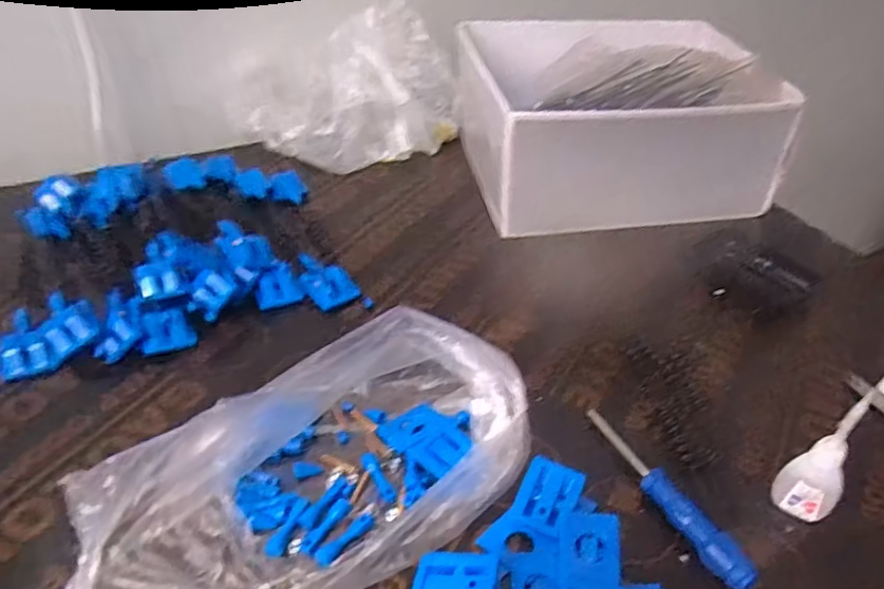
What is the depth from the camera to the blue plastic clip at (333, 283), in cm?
54.0
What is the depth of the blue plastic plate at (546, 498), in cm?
39.0
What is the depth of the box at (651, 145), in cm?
68.2
